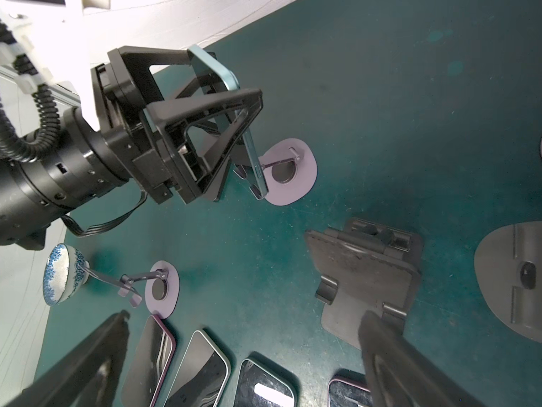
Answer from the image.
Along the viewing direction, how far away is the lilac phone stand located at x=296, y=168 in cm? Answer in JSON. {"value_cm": 31.1}
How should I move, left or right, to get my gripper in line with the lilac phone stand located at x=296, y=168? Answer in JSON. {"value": "right"}
